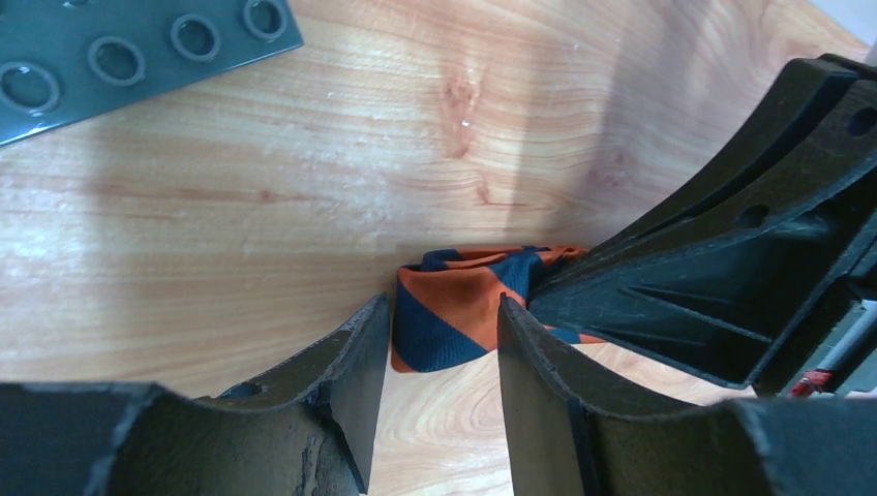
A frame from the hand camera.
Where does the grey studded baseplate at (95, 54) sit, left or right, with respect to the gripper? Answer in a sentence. It's left for the grey studded baseplate at (95, 54).
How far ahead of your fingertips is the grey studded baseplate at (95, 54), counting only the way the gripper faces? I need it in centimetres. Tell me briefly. Approx. 0.6 centimeters.
